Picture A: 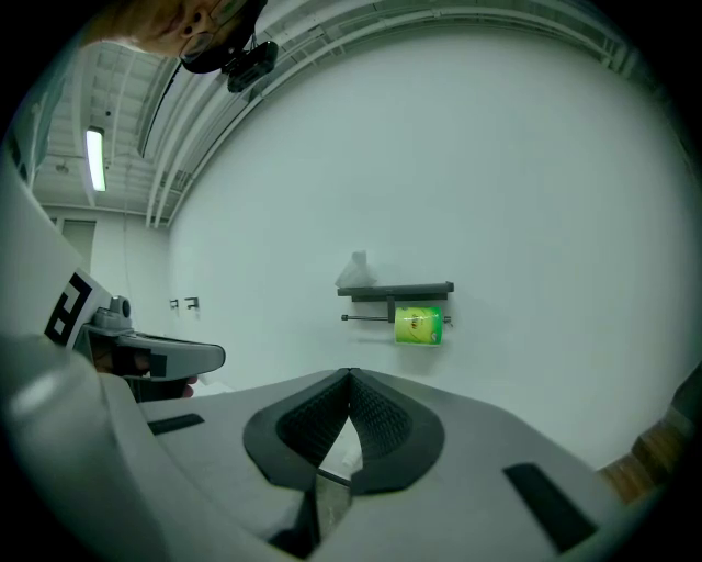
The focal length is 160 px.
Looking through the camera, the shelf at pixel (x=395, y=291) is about 0.383 m away.
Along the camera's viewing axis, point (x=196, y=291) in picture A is 1.233 m out.
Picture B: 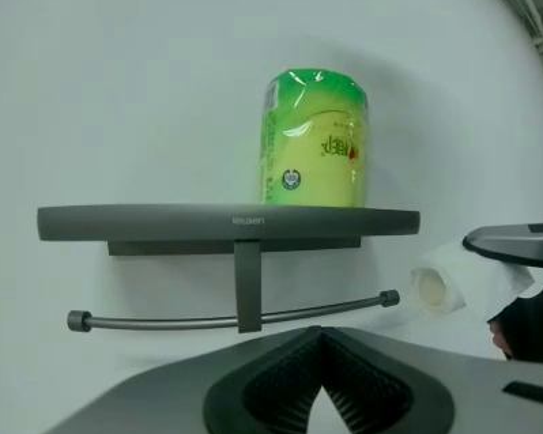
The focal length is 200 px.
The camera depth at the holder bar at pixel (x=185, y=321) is 0.141 m.
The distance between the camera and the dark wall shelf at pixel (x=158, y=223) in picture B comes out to 0.113 m.
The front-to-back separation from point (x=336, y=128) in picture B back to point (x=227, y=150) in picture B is 0.079 m.
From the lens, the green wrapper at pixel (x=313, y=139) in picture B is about 0.134 m away.
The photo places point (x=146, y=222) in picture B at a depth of 0.112 m.
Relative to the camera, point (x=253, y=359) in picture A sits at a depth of 0.813 m.
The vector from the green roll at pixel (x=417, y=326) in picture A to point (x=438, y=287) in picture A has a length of 0.099 m.
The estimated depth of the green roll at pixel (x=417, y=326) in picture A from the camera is 0.346 m.
